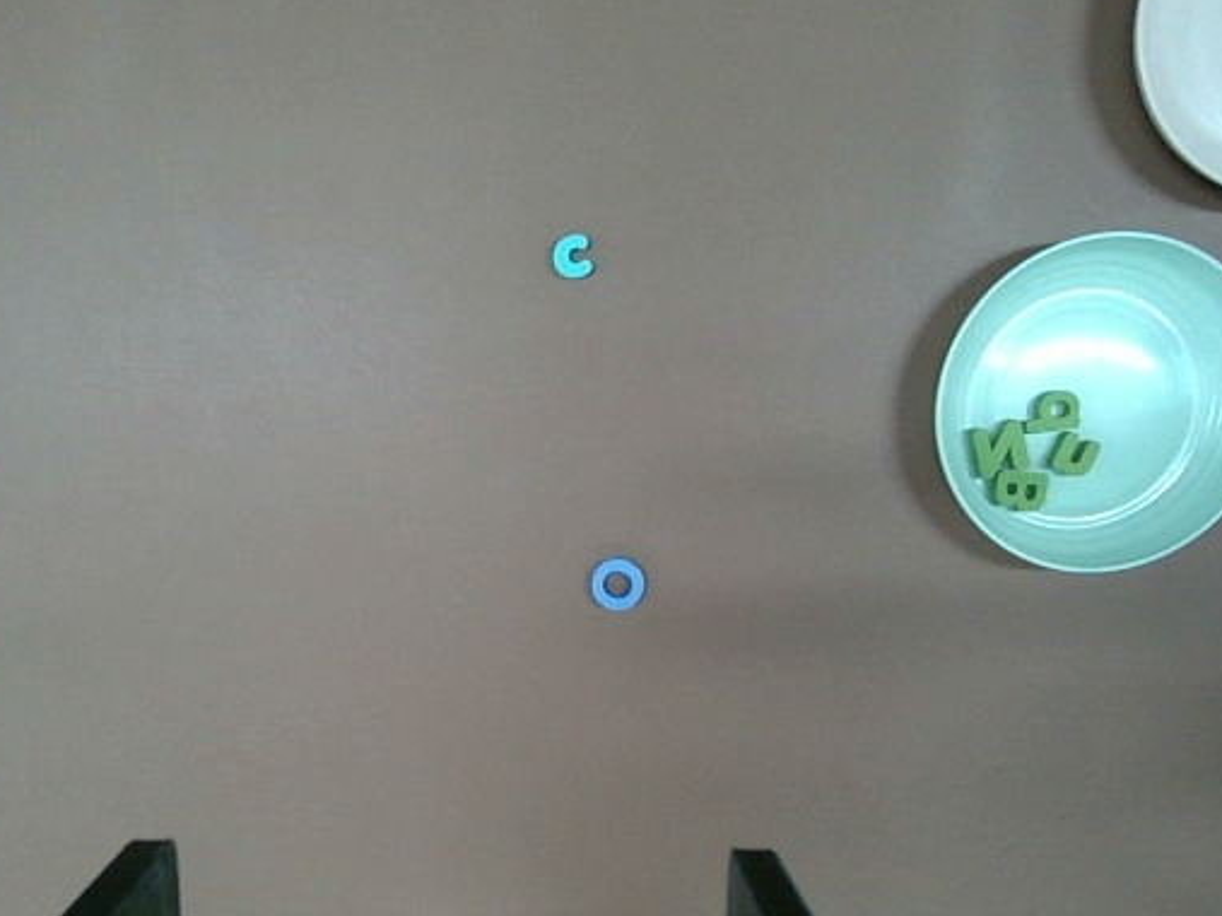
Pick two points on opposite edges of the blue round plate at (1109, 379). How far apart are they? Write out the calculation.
Physical size ≈ 19.7 cm
Edge pixels: (1106, 235), (1106, 570)
Size in pixels = 570 - 235 = 335 px
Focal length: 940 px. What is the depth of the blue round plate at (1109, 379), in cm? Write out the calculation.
Depth = focal length · physical size / size in pixels = 940 · 19.7 / 335 = 55.3 cm
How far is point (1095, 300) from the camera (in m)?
0.555
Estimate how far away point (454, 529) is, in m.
0.591
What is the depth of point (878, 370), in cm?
57.0
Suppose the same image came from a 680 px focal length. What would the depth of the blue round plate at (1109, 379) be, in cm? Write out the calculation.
Depth = focal length · physical size / size in pixels = 680 · 19.7 / 335 = 40.0 cm
